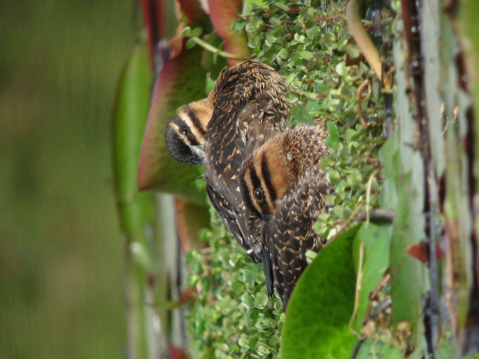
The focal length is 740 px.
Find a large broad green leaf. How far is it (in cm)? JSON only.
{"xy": [131, 140], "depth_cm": 80.2}
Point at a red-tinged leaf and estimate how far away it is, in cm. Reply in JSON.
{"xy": [162, 108], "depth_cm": 79.8}
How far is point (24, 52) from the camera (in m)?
0.812
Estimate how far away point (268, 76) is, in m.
0.721
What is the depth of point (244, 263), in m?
0.698
